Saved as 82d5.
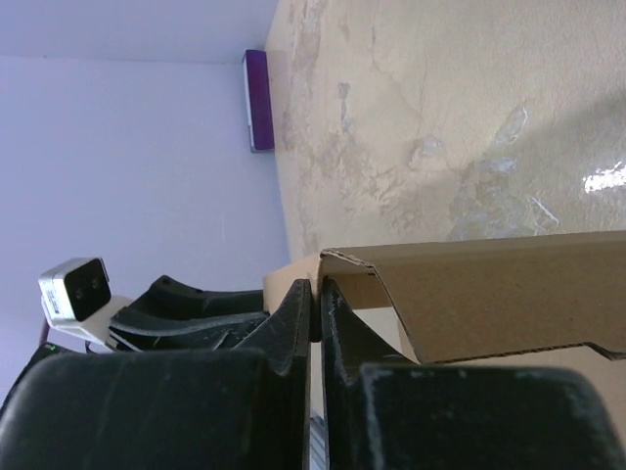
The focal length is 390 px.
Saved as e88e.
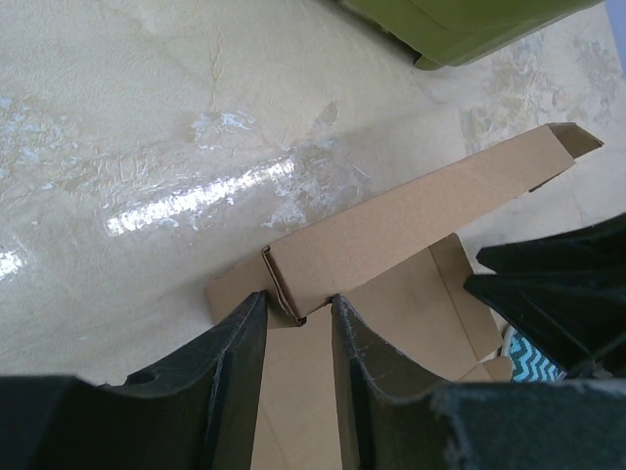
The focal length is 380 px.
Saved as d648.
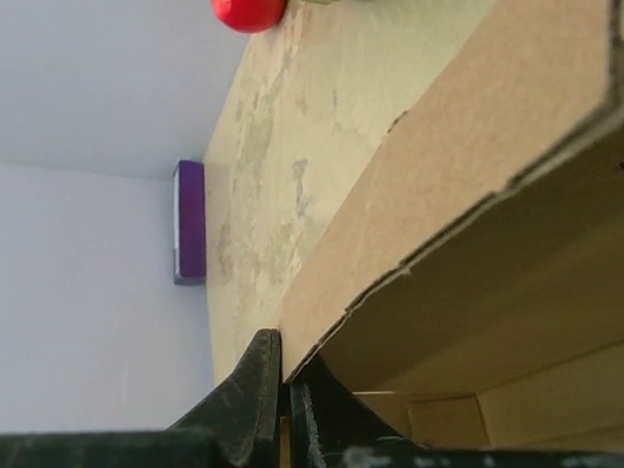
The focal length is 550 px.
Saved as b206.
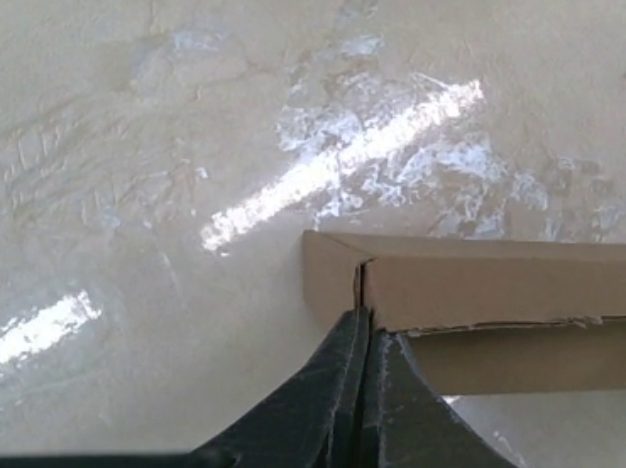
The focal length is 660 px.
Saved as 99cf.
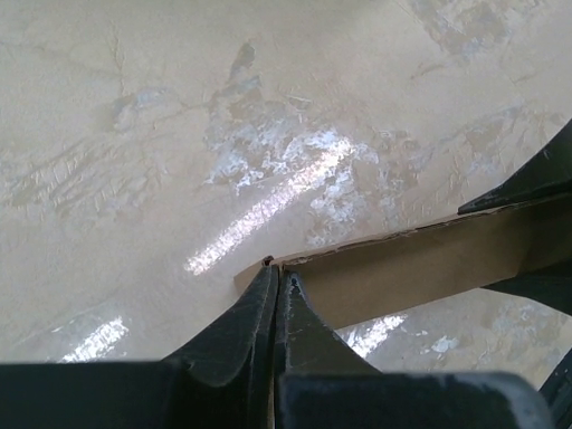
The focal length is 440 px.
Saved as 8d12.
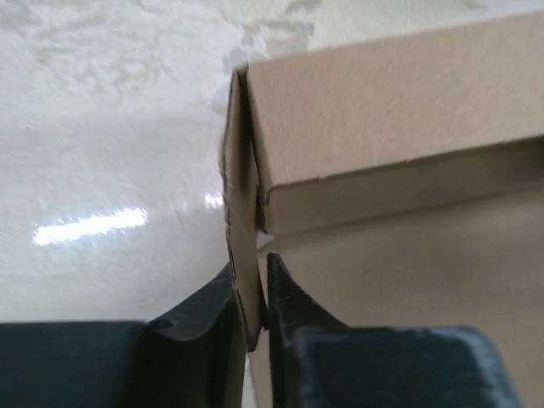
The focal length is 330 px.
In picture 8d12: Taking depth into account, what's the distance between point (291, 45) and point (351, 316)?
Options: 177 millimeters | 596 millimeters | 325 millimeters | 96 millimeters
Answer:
177 millimeters
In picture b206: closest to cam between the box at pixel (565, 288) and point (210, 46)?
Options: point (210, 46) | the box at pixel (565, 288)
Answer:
the box at pixel (565, 288)
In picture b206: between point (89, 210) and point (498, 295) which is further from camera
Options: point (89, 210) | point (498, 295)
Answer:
point (89, 210)
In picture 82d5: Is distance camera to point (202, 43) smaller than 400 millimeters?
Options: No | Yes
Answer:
No
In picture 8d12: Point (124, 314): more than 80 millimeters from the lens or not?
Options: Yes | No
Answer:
Yes
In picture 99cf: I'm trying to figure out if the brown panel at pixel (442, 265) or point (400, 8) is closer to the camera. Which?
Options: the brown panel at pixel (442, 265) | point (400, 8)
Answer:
the brown panel at pixel (442, 265)
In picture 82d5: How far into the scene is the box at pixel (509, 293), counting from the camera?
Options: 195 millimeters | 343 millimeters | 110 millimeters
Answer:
110 millimeters
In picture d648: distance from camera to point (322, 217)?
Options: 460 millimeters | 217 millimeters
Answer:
460 millimeters
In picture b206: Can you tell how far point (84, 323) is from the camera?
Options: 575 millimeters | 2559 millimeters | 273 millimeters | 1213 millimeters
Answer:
273 millimeters
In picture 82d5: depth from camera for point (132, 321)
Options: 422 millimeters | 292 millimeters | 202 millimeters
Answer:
292 millimeters
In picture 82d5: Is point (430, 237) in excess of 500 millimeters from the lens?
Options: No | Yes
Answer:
No
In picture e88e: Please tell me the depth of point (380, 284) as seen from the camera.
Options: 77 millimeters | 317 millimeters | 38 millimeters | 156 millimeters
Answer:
317 millimeters
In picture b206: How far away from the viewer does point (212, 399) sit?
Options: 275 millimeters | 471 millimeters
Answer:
275 millimeters
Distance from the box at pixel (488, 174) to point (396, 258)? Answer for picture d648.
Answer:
20 millimeters
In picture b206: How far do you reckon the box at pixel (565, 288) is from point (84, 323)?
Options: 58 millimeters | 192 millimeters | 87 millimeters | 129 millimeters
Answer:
192 millimeters
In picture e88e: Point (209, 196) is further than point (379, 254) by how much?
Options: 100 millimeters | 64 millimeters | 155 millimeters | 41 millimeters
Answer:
100 millimeters
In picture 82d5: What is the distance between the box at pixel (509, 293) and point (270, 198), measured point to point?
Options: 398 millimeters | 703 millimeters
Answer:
703 millimeters
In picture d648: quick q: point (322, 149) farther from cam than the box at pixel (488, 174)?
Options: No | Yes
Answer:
Yes
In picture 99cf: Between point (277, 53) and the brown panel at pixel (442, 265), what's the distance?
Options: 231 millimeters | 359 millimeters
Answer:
231 millimeters
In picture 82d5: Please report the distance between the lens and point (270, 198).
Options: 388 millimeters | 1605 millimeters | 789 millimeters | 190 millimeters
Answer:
789 millimeters
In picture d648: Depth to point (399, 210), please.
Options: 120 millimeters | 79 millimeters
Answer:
79 millimeters
